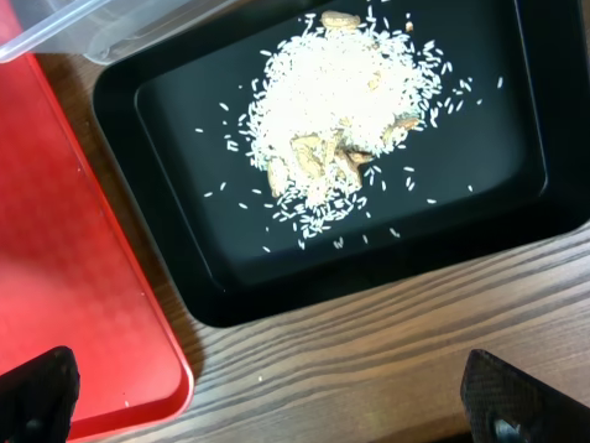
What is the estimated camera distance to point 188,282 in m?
0.29

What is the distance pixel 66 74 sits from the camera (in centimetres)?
26.9

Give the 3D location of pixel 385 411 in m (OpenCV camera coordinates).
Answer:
(0.076, 0.161, 0.345)

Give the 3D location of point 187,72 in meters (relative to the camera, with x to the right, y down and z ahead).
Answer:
(-0.072, -0.100, 0.263)

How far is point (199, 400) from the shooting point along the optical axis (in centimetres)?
35.2

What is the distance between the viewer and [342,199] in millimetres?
286

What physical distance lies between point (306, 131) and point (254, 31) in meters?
0.07

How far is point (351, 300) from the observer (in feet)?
1.03

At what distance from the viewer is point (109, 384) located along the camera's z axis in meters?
0.35

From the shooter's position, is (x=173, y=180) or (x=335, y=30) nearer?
(x=335, y=30)

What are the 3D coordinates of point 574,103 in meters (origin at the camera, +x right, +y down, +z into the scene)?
(0.160, -0.068, 0.238)

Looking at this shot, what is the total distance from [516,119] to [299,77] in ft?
0.47

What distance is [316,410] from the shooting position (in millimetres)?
349

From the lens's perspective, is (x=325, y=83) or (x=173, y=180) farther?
(x=173, y=180)

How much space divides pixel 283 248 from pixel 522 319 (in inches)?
7.44

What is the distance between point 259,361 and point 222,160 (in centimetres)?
17.2

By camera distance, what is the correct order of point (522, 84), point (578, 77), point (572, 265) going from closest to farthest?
point (578, 77)
point (522, 84)
point (572, 265)

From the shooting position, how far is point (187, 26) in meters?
0.25

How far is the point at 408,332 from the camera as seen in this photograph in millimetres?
321

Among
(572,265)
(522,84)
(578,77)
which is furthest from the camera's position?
(572,265)

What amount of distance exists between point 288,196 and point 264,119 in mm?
56

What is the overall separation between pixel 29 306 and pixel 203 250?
0.549 feet

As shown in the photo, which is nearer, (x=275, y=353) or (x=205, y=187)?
(x=205, y=187)
